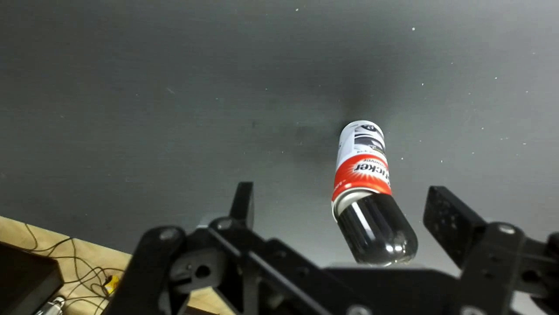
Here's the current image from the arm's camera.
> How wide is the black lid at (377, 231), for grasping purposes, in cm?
4.9 centimetres
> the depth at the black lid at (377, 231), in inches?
9.7 inches
